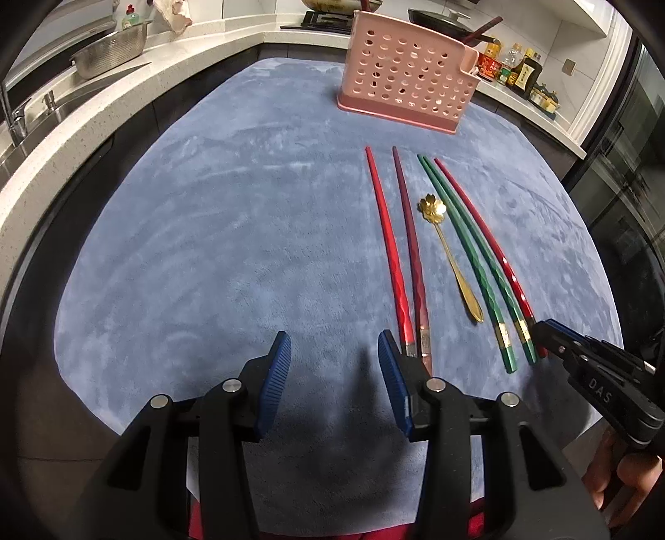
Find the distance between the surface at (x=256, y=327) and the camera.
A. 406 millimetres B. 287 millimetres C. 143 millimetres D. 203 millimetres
C. 143 millimetres
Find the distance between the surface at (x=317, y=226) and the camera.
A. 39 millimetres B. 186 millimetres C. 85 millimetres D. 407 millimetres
B. 186 millimetres
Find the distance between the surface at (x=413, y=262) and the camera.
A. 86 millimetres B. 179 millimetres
B. 179 millimetres
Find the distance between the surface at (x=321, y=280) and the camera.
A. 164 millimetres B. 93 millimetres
A. 164 millimetres
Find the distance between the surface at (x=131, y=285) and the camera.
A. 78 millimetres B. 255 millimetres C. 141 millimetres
C. 141 millimetres
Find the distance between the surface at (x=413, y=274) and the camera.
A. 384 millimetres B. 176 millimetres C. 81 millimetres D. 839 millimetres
B. 176 millimetres
